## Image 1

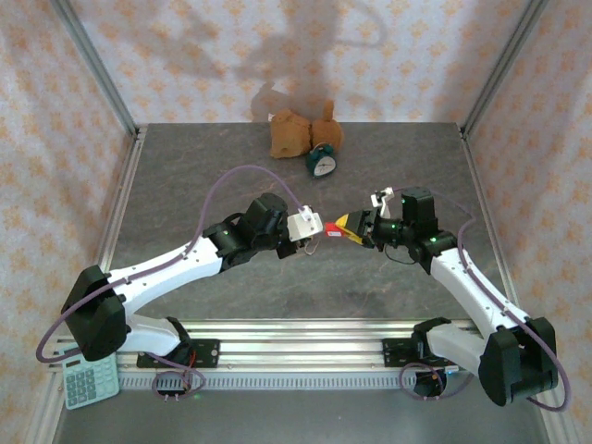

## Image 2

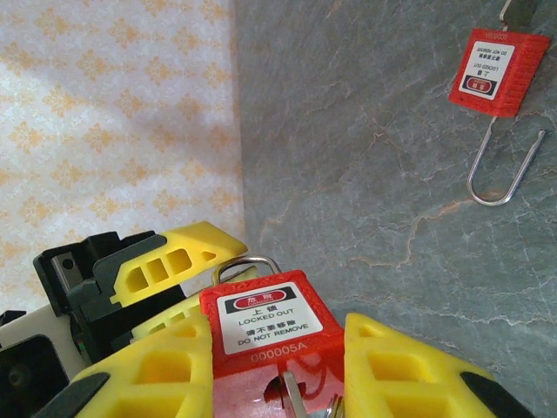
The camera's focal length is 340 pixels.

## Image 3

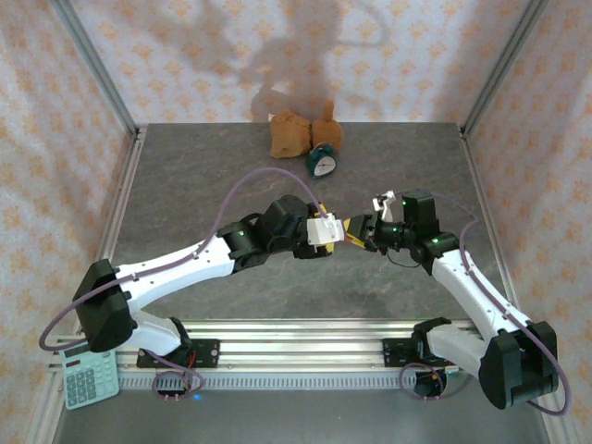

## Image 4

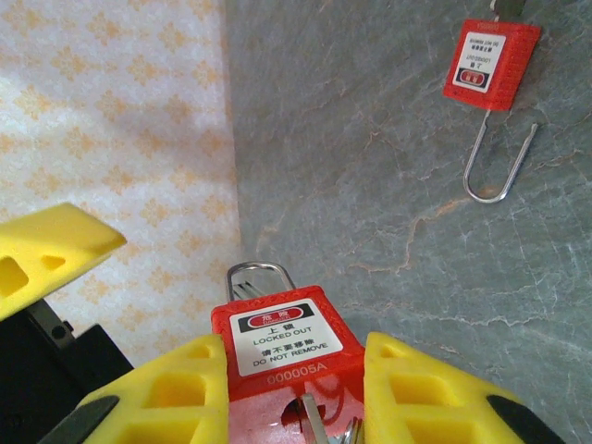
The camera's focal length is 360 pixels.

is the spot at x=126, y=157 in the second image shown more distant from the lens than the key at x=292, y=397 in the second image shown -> Yes
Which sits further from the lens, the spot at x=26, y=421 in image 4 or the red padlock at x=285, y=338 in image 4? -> spot at x=26, y=421 in image 4
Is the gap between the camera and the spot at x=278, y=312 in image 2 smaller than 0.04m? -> No
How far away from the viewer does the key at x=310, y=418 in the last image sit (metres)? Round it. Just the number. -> 0.08
